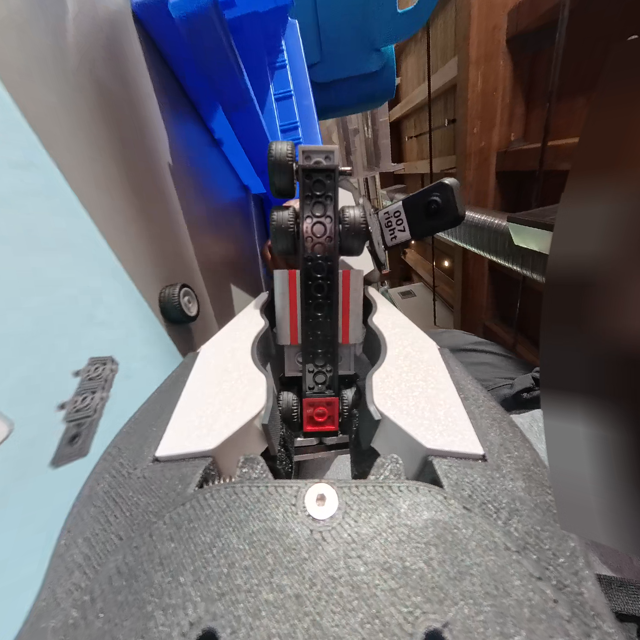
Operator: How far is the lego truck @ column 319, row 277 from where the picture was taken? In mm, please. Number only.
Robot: 109
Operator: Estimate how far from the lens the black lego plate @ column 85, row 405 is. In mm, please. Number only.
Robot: 83
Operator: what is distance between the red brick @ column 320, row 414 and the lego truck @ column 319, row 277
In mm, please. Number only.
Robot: 58
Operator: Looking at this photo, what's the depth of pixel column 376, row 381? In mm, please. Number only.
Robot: 80
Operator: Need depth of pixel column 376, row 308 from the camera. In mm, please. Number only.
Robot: 115
